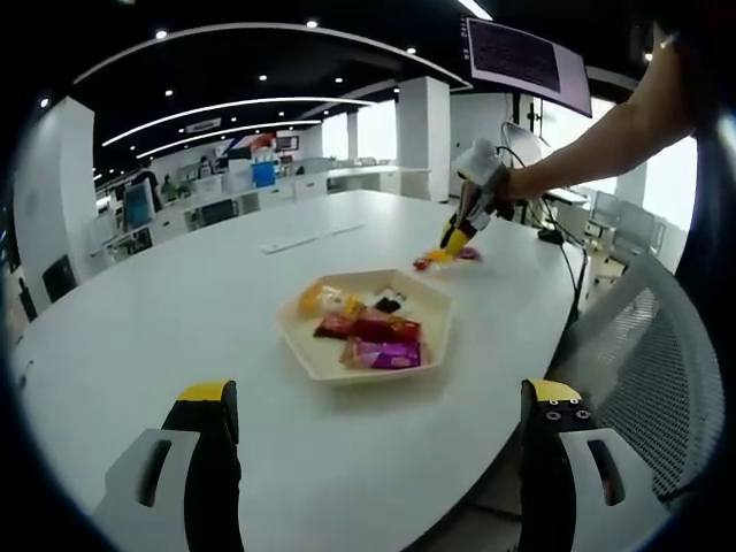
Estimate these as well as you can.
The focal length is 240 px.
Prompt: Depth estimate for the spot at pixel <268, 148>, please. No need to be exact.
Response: Depth: 537 cm.

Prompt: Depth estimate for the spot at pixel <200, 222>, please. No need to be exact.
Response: Depth: 247 cm.

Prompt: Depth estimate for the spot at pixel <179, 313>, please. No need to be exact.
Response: Depth: 32 cm.

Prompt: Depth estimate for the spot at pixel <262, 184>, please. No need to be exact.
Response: Depth: 217 cm.

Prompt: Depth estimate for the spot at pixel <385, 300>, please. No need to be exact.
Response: Depth: 33 cm.

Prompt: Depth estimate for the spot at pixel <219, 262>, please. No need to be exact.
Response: Depth: 51 cm.

